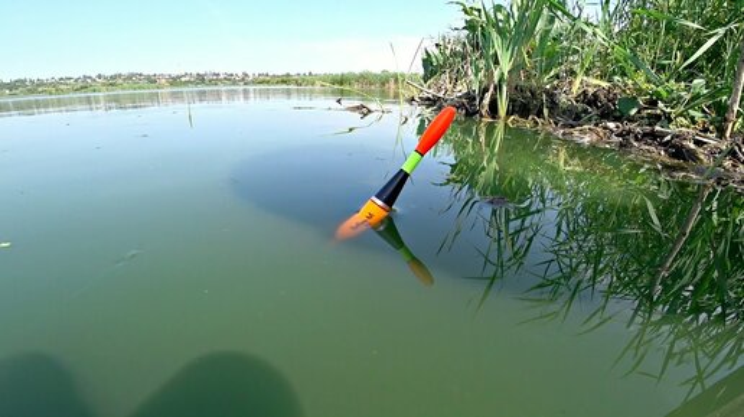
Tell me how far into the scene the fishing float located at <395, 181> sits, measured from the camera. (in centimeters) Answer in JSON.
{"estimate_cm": 45.9}
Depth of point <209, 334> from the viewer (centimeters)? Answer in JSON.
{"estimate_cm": 28.2}
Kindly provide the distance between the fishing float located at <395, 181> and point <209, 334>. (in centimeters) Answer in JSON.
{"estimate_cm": 24.1}
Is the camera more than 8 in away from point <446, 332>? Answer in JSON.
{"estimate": true}
